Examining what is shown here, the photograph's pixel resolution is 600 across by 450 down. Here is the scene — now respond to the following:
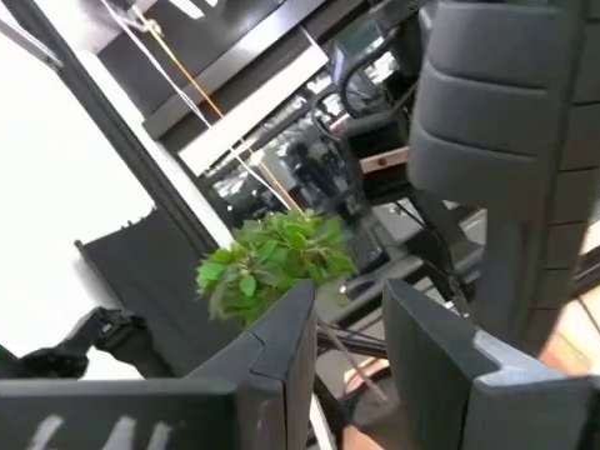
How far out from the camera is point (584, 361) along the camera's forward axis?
548 millimetres

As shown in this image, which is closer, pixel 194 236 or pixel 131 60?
pixel 194 236

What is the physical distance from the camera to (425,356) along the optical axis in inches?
2.94

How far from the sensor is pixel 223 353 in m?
0.067

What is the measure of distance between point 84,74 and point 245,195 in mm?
3347

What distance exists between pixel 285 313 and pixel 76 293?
3.345 meters

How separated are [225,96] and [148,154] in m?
3.320

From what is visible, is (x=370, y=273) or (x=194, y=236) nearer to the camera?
(x=194, y=236)

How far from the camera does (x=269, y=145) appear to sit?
394.6 cm

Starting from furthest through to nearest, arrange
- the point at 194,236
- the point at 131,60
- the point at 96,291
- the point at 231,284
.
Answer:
the point at 131,60, the point at 96,291, the point at 194,236, the point at 231,284

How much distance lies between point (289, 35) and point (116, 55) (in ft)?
5.172

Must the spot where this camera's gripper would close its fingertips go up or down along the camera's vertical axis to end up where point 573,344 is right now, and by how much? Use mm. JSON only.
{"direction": "down", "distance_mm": 160}

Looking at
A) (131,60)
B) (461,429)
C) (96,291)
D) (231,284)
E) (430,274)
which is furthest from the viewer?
(131,60)

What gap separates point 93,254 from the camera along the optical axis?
123.95 inches

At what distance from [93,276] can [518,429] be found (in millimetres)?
3467

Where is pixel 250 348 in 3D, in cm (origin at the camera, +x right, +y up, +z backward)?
(-0.8, -2.1, -6.8)

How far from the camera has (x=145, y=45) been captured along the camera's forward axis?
365.7cm

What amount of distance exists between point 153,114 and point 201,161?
1.989 ft

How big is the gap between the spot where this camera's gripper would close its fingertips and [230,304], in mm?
456

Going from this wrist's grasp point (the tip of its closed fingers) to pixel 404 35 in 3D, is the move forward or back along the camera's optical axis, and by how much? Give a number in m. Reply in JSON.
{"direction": "forward", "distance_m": 0.234}

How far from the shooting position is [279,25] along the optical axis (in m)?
3.557

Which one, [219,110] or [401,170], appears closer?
[401,170]

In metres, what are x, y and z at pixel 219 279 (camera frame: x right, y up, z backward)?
(-0.103, -0.070, -0.525)

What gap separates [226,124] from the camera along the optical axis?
389.1 cm

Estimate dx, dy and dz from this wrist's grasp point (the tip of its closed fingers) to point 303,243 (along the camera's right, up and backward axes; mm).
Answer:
(-10, -6, -442)

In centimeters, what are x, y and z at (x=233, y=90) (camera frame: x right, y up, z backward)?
(-62.2, 125.6, -382.4)

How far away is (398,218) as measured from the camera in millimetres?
1270
